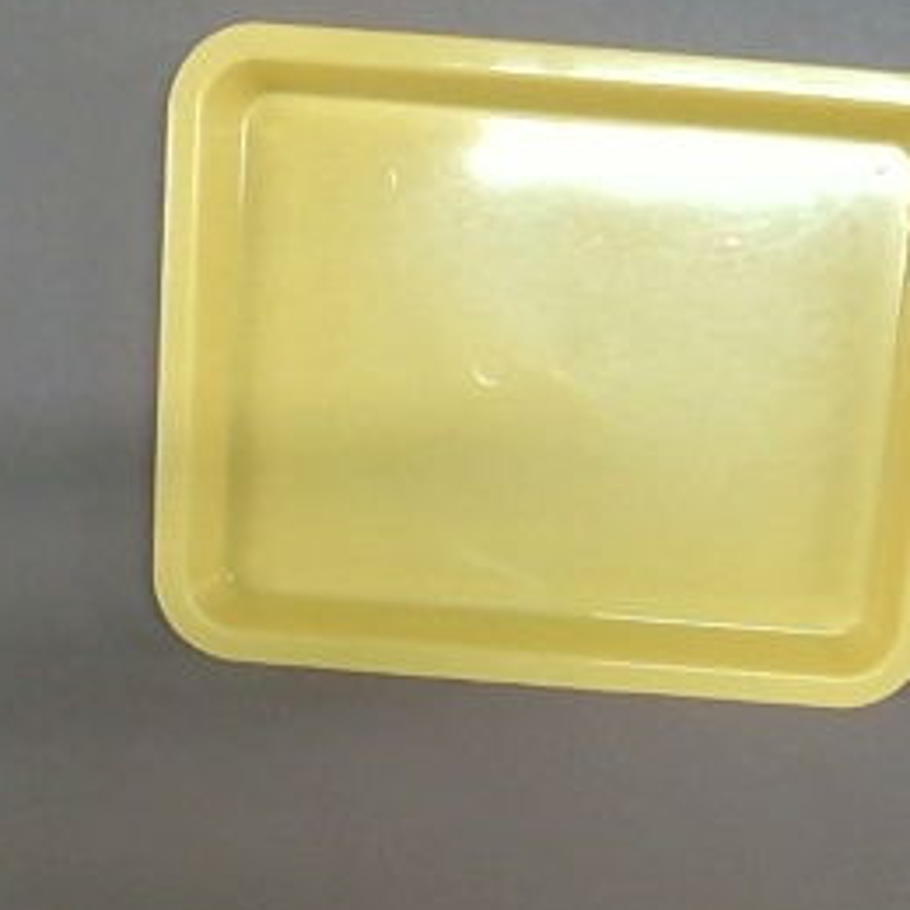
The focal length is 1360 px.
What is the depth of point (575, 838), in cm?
62.2
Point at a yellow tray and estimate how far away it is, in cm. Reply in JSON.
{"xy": [201, 621], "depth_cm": 58.2}
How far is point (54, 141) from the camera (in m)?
0.576
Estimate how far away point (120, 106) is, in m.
0.573
